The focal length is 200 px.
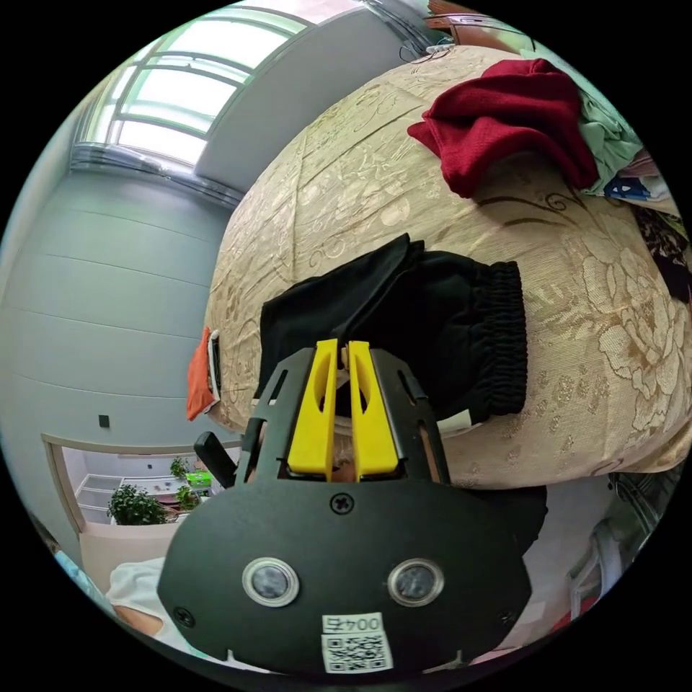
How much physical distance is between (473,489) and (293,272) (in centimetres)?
82.1

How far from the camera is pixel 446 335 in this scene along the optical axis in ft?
0.967

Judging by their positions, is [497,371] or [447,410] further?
[447,410]

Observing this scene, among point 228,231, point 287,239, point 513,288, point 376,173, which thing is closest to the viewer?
point 513,288

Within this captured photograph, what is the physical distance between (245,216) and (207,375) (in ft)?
4.421

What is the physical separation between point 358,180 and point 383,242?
326 millimetres

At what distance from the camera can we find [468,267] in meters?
0.268

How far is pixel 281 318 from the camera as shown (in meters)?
0.658

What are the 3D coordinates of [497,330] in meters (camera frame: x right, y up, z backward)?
(0.209, 0.032, -0.239)

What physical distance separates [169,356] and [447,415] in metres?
2.856

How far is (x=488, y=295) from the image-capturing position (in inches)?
9.84

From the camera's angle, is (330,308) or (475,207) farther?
(330,308)

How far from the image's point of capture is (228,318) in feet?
3.730

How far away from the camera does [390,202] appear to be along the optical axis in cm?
45.5

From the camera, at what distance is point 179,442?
1798 millimetres

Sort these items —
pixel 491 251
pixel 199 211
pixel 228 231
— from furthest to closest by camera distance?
1. pixel 199 211
2. pixel 228 231
3. pixel 491 251

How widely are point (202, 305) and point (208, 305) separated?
95.9cm

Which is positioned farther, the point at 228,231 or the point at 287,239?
the point at 228,231

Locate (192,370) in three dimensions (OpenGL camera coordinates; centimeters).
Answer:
(-118.5, -12.5, -124.9)

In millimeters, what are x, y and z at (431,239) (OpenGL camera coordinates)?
(179, 246, -376)

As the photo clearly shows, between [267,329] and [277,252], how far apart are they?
0.379 meters

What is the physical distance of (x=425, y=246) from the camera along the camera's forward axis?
0.385m

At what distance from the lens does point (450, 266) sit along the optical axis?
29.5 cm
